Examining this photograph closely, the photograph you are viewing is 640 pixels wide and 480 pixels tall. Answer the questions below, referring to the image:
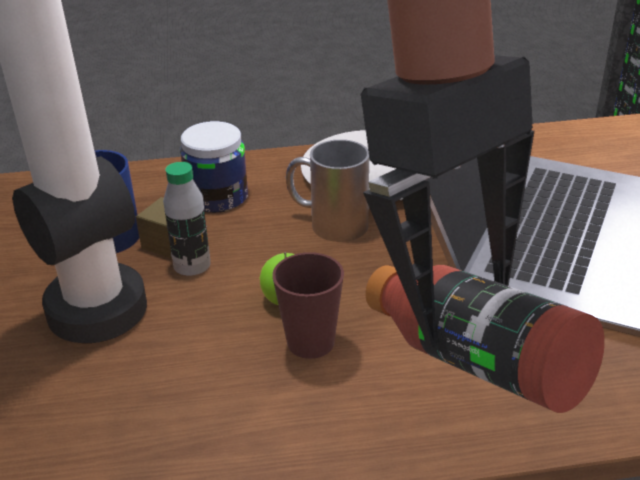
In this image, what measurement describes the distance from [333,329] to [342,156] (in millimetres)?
281

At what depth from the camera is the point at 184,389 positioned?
2.781 ft

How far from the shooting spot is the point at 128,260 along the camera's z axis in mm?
1033

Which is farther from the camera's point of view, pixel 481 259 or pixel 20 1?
pixel 481 259

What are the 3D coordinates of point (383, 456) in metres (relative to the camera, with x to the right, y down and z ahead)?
(0.059, 0.203, 0.771)

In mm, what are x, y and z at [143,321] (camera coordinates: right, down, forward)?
(-201, 93, 937)

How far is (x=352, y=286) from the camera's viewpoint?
980 mm

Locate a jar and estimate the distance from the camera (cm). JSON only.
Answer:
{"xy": [216, 164], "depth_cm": 106.8}

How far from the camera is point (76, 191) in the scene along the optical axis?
32.48 inches

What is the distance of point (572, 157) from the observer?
1.22 m

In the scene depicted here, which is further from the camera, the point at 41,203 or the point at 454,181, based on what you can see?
the point at 454,181

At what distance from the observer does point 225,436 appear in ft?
2.61

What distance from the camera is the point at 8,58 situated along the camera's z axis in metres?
0.74

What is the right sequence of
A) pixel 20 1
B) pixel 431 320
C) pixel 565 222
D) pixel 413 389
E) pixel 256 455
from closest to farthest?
pixel 431 320 < pixel 20 1 < pixel 256 455 < pixel 413 389 < pixel 565 222

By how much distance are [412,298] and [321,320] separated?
412 mm

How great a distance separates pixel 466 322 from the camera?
0.44m

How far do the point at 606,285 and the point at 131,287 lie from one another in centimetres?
54.5

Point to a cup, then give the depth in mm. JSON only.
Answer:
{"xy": [309, 310], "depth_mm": 831}

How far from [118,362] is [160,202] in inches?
9.56
